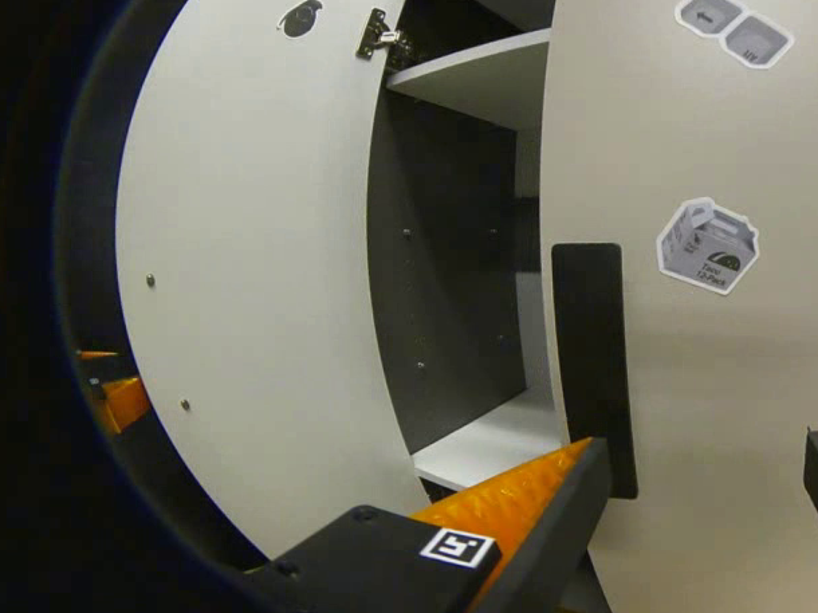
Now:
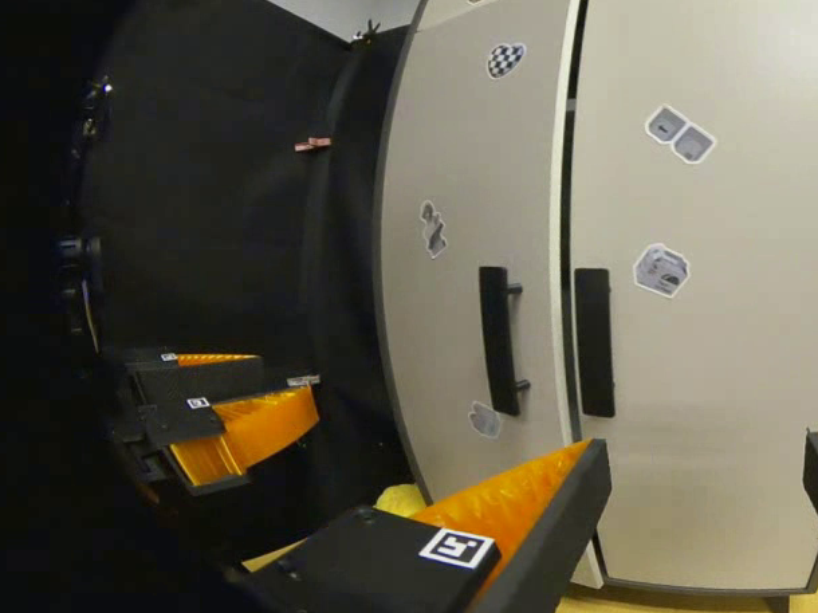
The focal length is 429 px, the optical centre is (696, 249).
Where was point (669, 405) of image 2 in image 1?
[719, 444]
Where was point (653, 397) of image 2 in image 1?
[695, 433]
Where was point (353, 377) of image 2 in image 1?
hidden
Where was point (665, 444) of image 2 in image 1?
[711, 494]
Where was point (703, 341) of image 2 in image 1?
[772, 352]
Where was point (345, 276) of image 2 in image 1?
hidden
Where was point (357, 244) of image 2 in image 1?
hidden
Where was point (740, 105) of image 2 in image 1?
[814, 9]
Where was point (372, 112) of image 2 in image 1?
hidden
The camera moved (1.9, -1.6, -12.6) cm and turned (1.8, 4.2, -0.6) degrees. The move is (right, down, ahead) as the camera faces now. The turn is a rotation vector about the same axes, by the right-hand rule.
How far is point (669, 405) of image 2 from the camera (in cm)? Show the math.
Same point in image 1: (719, 444)
Lens distortion: too large to triangulate
Estimated depth ≈ 35.7 cm
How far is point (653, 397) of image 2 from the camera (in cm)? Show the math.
Same point in image 1: (695, 433)
Lens distortion: too large to triangulate
Estimated depth ≈ 35.8 cm
